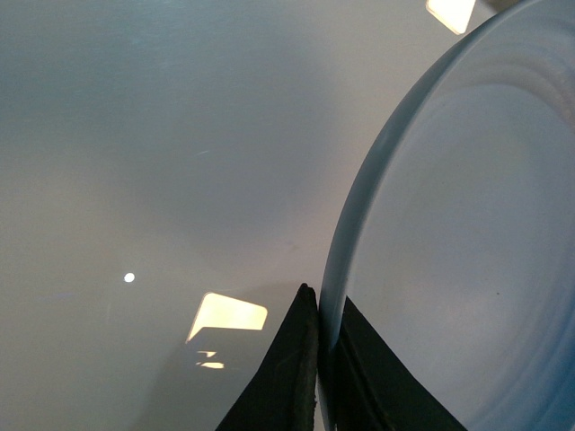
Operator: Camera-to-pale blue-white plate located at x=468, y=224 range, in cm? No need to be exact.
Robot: 14 centimetres
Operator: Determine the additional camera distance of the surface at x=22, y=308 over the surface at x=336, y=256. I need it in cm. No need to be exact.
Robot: 14 centimetres
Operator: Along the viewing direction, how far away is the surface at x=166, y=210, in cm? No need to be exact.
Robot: 27 centimetres
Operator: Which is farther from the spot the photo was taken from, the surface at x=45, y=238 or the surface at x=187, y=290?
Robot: the surface at x=187, y=290
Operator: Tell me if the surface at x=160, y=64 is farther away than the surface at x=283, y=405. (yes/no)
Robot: yes
